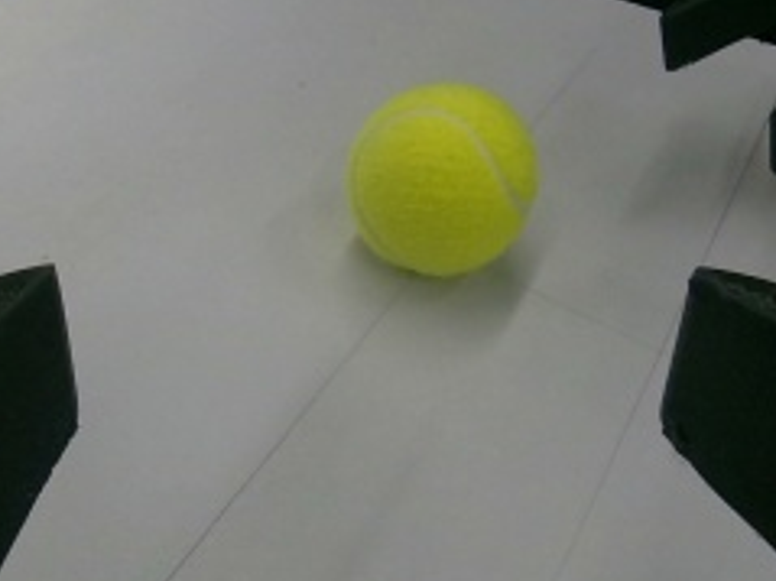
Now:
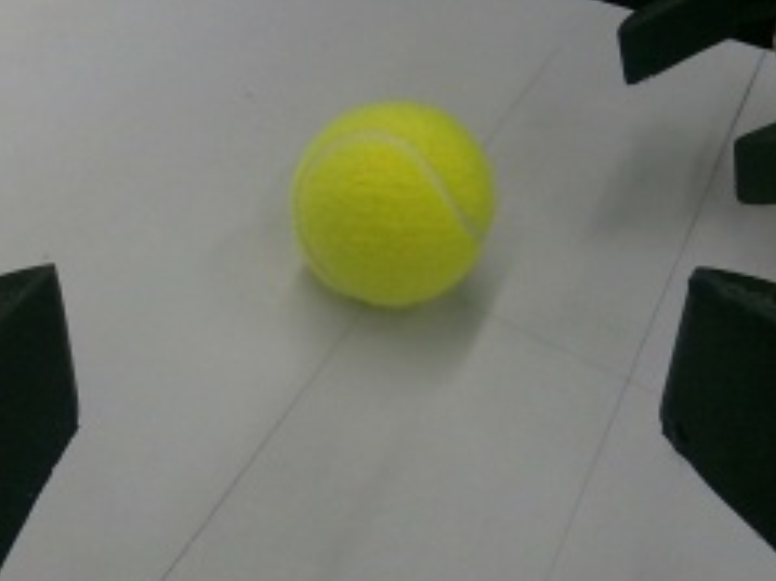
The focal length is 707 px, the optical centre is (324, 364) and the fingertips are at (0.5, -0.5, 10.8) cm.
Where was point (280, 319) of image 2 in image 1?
[328, 290]
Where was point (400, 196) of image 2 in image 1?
[452, 167]
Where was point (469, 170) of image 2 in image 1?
[516, 145]
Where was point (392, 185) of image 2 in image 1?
[444, 156]
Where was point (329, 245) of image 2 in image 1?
[382, 213]
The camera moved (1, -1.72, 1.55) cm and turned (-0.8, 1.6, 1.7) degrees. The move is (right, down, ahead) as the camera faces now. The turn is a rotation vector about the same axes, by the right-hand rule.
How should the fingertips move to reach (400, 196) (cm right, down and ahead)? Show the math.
In image 1: (452, 167)
Lens distortion: small
Without the rotation = (452, 167) rotated by (0.8, -1.6, -1.7) degrees = (426, 154)
Parallax in y = 154 - 196 = -42 px
Pixels from centre = 154 - 364 = -210 px
Depth = (focal length * move down - pixels from centre * move ahead) / parallax = (707 * (-1.72) - (-210) * 1.55) / (-42) = (-1216.04 - (-325.5)) / (-42) = -890.54 / (-42) = 21.2 cm
Right of the camera = (x - centre x) * depth / focal length = (400 - 324) * 21.2 / 707 = 2.3 cm
Down from the camera = (y - centre y) * depth / focal length = (196 - 364) * 21.2 / 707 = -5.0 cm
Offset = (right, down, depth) - fingertips = (2.3, -5.0, 21.2) - (0.5, -0.5, 10.8) = (1.8, -4.5, 10.4) cm
Between the fingers? no
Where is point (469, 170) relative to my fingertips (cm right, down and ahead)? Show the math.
In image 1: (516, 145)
Lens distortion: small
Without the rotation = (516, 145) rotated by (0.8, -1.6, -1.7) degrees = (489, 130)
Parallax in y = 130 - 170 = -40 px
Pixels from centre = 130 - 364 = -234 px
Depth = (focal length * move down - pixels from centre * move ahead) / parallax = (707 * (-1.72) - (-234) * 1.55) / (-40) = (-1216.04 - (-362.7)) / (-40) = -853.34 / (-40) = 21.3 cm
Right of the camera = (x - centre x) * depth / focal length = (469 - 324) * 21.3 / 707 = 4.4 cm
Down from the camera = (y - centre y) * depth / focal length = (170 - 364) * 21.3 / 707 = -5.8 cm
Offset = (right, down, depth) - fingertips = (4.4, -5.8, 21.3) - (0.5, -0.5, 10.8) = (3.9, -5.3, 10.5) cm
Between the fingers? no
